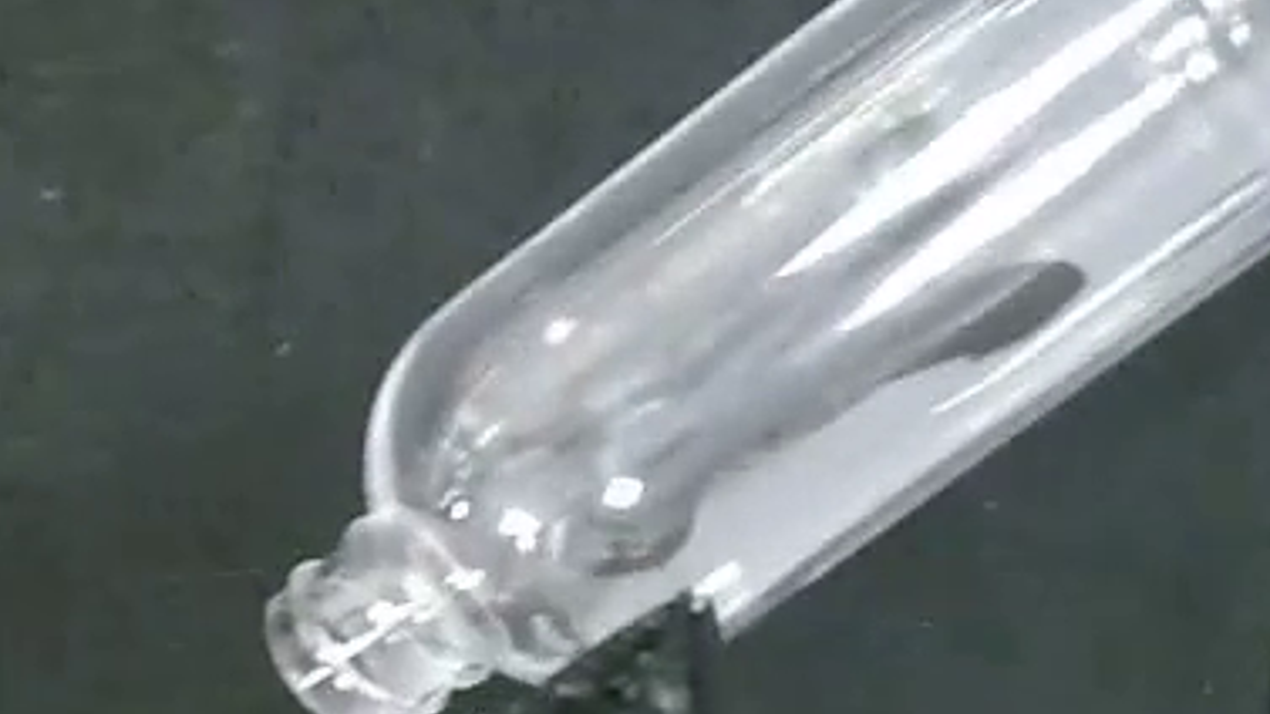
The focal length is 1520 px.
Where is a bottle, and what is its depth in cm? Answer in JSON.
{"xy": [1103, 85], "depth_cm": 12.9}
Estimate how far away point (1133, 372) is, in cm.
17.3
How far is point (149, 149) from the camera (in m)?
0.15
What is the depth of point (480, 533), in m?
0.13
